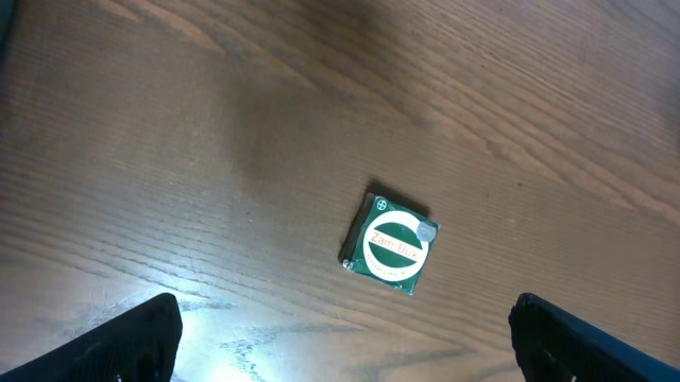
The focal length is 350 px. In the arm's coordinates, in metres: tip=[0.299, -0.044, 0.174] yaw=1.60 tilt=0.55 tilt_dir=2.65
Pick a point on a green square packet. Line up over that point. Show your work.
Green square packet: at (393, 233)
Where the gripper would land: (273, 238)
Offset right in the image: about 0.090 m
Offset up in the image: about 0.004 m
Image right, in the arm's axes = (cos(yaw), sin(yaw)) = (cos(1.60), sin(1.60)) = (-0.029, 1.000)
Image up, in the arm's axes = (-sin(yaw), cos(yaw)) = (-1.000, -0.029)
Move = offset right * image right + offset up * image up = 0.090 * (-0.029, 1.000) + 0.004 * (-1.000, -0.029) = (-0.007, 0.090) m
New position = tip + move = (0.299, -0.044) + (-0.007, 0.090) = (0.292, 0.046) m
Length of the move = sqrt((-0.007)^2 + 0.090^2) = 0.090 m
Lined up to begin with (within 0.02 m)? 0.090 >= 0.02, so no
